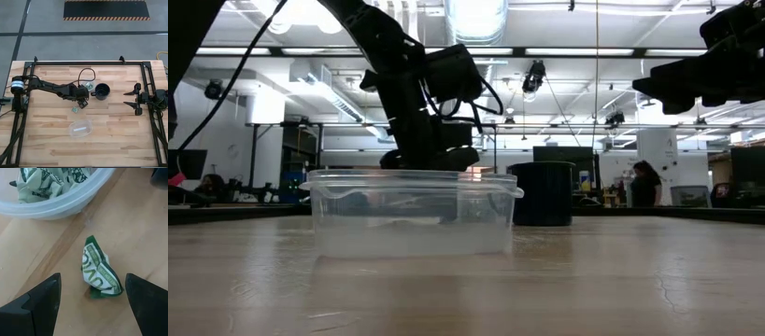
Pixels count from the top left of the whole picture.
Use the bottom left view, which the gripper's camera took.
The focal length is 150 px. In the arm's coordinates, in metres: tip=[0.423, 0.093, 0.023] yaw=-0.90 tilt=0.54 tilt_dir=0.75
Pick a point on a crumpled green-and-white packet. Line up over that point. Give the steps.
Crumpled green-and-white packet: pixel (99, 273)
Going straight down, the gripper lands at: (93, 280)
Gap right in the image: about 0.005 m
Gap up in the image: about 0.005 m
Image right, in the arm's axes = (cos(yaw), sin(yaw)) = (cos(-0.90), sin(-0.90)) = (0.622, -0.783)
Image up, in the arm's axes = (-sin(yaw), cos(yaw)) = (0.783, 0.622)
Move = gap right * image right + gap up * image up = 0.005 * (0.622, -0.783) + 0.005 * (0.783, 0.622) = (0.007, -0.001) m
Target = tip + move = (0.423, 0.093) + (0.007, -0.001) = (0.430, 0.092) m
Length of the move = sqrt(0.007^2 + (-0.001)^2) = 0.007 m
Lined up before the move (within 0.02 m)? 0.007 < 0.02, so yes
